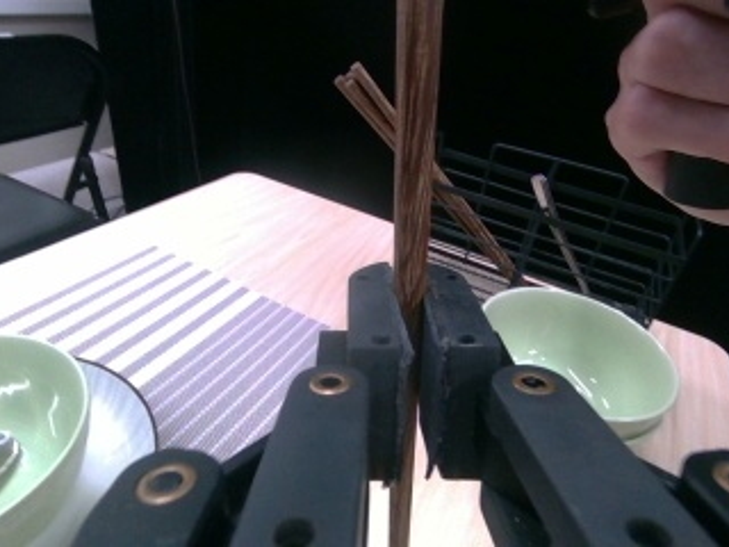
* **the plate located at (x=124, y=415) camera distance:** 288mm
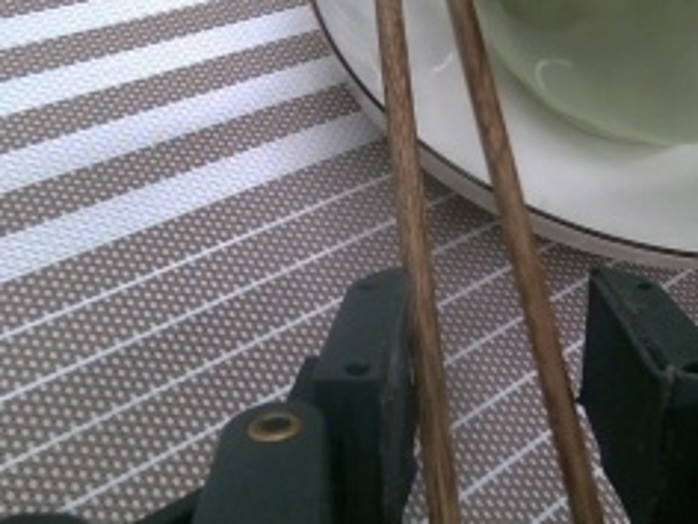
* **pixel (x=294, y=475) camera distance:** 63mm
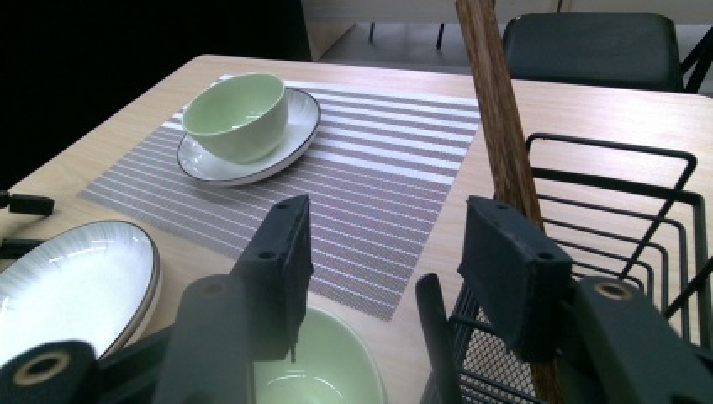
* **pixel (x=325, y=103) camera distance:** 505mm
